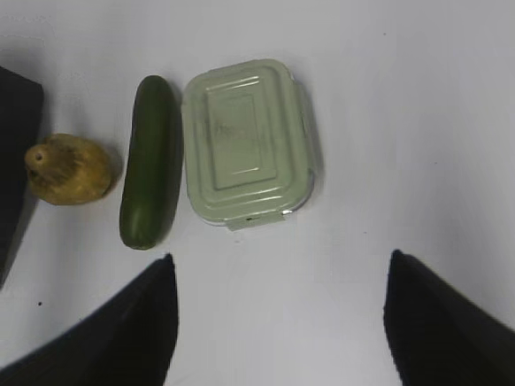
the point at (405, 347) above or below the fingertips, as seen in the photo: below
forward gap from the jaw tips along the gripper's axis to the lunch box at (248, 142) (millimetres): 239
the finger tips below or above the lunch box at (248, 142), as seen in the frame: below
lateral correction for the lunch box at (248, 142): left
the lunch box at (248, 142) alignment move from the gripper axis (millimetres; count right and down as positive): -22, 32
